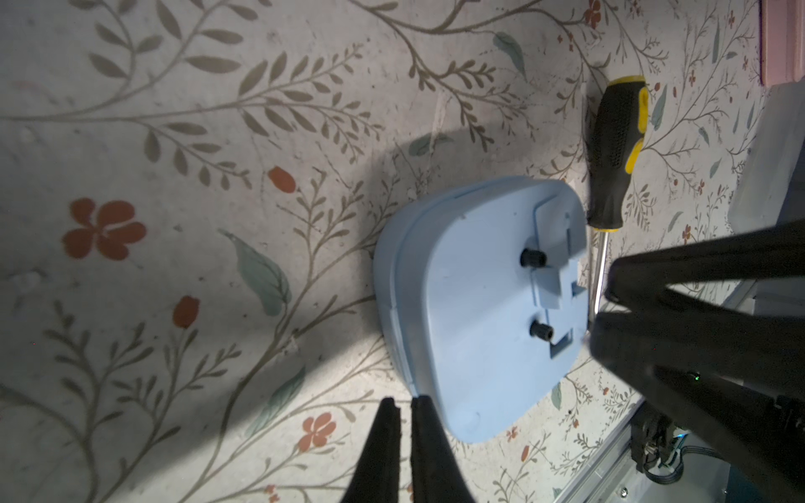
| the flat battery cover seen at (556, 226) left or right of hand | Right |
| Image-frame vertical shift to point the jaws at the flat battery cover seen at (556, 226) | Up |
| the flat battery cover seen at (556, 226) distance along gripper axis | 3.5 cm |
